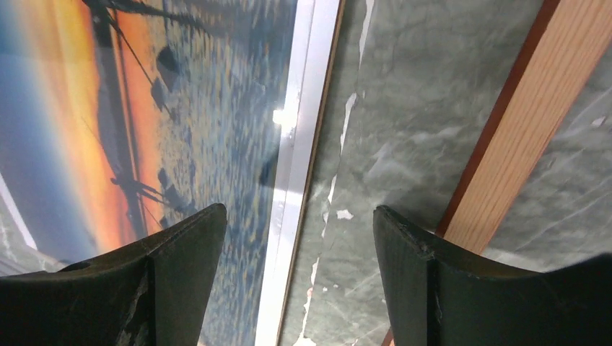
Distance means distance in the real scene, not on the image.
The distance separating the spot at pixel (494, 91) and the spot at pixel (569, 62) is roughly 2.7 cm.
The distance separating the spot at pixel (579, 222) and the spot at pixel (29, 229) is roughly 45.2 cm.
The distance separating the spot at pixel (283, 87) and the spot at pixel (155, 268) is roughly 8.9 cm.
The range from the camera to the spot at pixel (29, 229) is 32.6 cm.
